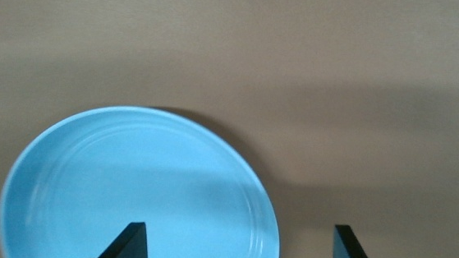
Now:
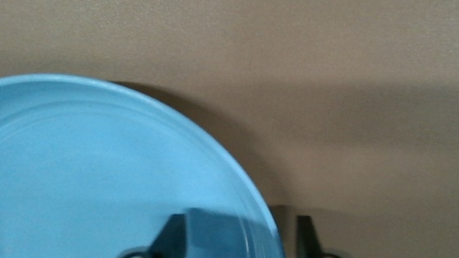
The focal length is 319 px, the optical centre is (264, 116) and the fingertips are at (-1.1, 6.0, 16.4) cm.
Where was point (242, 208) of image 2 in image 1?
[239, 177]
